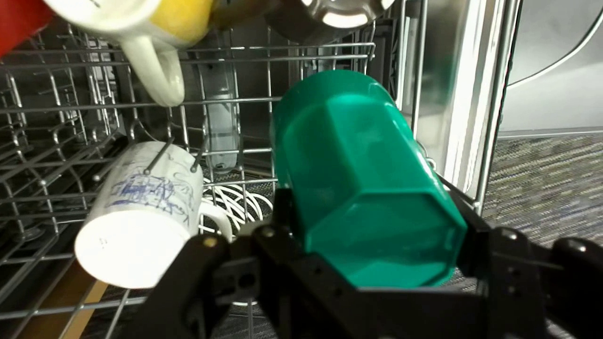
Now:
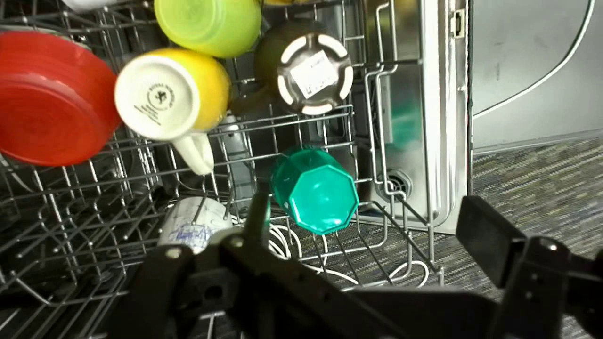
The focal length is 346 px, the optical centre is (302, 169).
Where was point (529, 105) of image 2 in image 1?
[532, 93]
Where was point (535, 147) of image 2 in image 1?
[531, 138]
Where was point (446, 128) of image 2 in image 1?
[478, 92]
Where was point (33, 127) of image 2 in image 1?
out of view
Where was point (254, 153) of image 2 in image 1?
[240, 95]
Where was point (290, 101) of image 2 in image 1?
[307, 2]
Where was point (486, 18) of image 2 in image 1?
out of view
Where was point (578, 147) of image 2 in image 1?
[572, 143]
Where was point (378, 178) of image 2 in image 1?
hidden
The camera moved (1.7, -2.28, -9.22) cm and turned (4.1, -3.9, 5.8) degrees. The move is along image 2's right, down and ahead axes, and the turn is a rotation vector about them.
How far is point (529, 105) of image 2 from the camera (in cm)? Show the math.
Match in image 1: (532, 93)
Lens distortion: small
Without the rotation = (532, 93) rotated by (-4.1, 3.9, -5.8) degrees = (555, 91)
Disparity in x = 555 - 529 = 26 px
Pixels from centre = 555 - 302 = 253 px
Depth = (focal length * move right - pixels from centre * move ahead) / disparity = (346 * 1.7 - 253 * (-9.22)) / 26 = (588.2 - (-2332.66)) / 26 = 2920.86 / 26 = 112.3 cm
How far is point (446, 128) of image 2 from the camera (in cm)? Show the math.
Match in image 1: (478, 92)
Lens distortion: small
Without the rotation = (478, 92) rotated by (-4.1, 3.9, -5.8) degrees = (498, 96)
Disparity in x = 498 - 446 = 52 px
Pixels from centre = 498 - 302 = 196 px
Depth = (focal length * move right - pixels from centre * move ahead) / disparity = (346 * 1.7 - 196 * (-9.22)) / 52 = (588.2 - (-1807.12)) / 52 = 2395.32 / 52 = 46.1 cm
